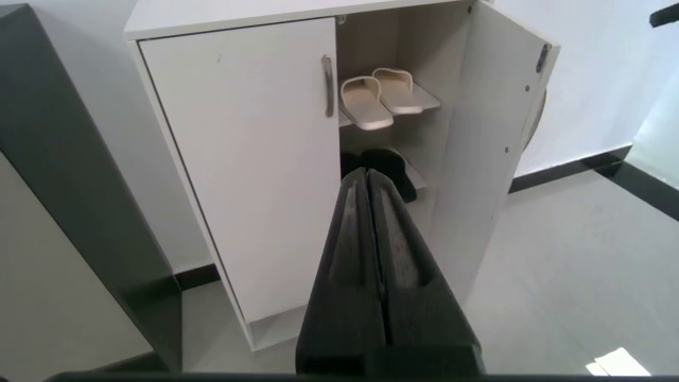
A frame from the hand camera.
Query: How far is point 101,70 away from point 291,290? Answer in cm. Tell me briefly.
Result: A straight line from point 101,70 to point 291,290 would be 53.5 cm long.
Query: Could you estimate how far point 448,38 is from the camera? Answer in cm. Tell me briefly.
Result: Point 448,38 sits 57.1 cm from the camera.
Query: depth from camera for point 191,174
Answer in cm. Tell me briefly.
Result: Looking through the camera, point 191,174 is about 48.6 cm away.
Query: Which one's nearer, point 291,290 or point 593,52? Tell me briefly.
Result: Point 291,290 and point 593,52 differ in depth, and the closer of them is point 291,290.
Query: distance camera point 574,306
Answer in cm. Tell me briefly.
Result: From where the picture was taken, point 574,306 is about 89.6 cm away.
Query: I'm wondering how far point 623,229 is from point 191,174. Answer in cm. Tell me briefly.
Result: As the crow flies, point 191,174 to point 623,229 is 125.7 cm.
